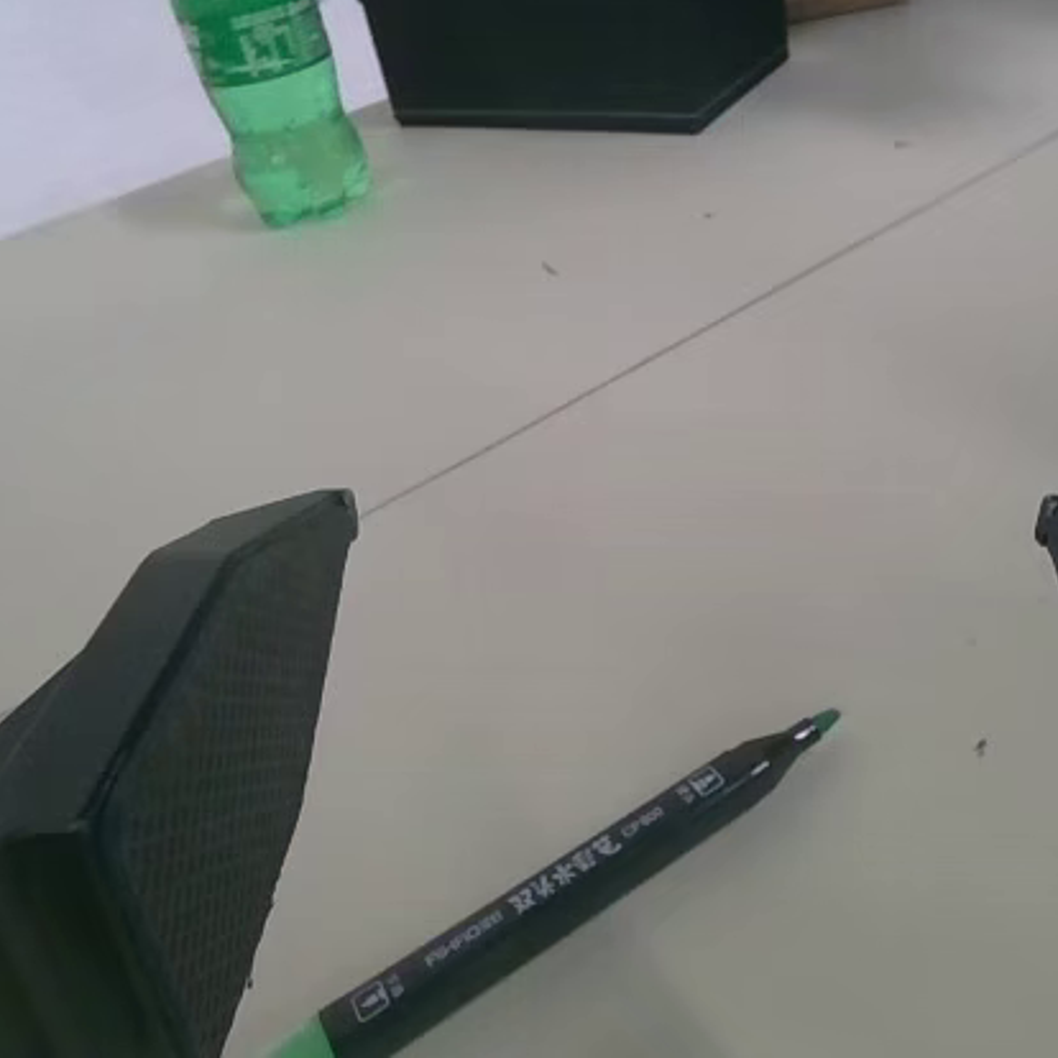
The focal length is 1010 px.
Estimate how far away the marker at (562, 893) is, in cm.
16.6
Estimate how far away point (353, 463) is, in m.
0.327
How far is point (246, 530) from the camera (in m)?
0.084
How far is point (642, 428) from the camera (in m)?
0.310
